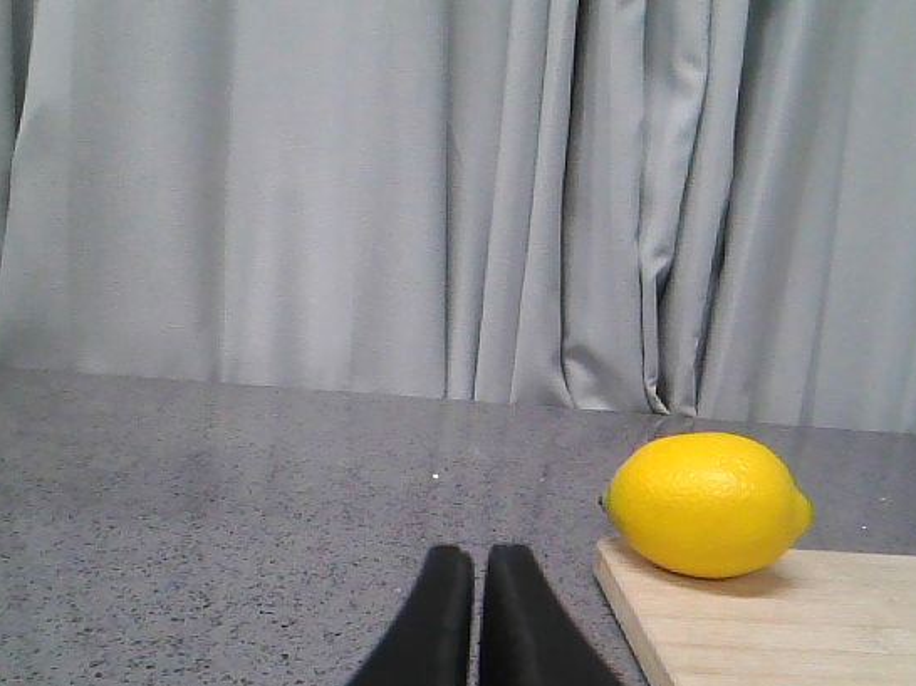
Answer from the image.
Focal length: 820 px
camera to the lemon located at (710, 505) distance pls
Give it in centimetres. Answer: around 35.6 centimetres
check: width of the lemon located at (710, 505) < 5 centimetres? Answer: no
